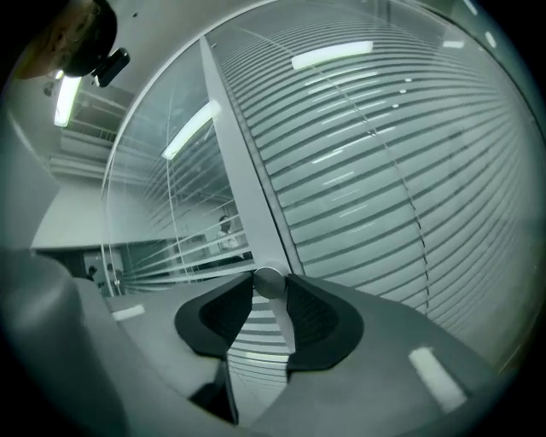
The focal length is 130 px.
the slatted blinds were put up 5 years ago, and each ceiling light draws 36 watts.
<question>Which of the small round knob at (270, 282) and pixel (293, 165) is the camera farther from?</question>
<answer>Pixel (293, 165)</answer>
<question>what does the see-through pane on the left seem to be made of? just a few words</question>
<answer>probably glass</answer>
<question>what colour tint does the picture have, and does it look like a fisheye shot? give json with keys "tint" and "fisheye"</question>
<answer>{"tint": "greenish", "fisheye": true}</answer>
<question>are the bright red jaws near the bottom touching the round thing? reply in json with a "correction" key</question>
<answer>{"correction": "the jaws near the bottom are black, not bright red"}</answer>
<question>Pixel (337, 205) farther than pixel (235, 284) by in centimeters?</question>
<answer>Approximately 4.1 cm</answer>
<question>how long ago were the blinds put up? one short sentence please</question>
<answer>the blinds were put up 5 years ago.</answer>
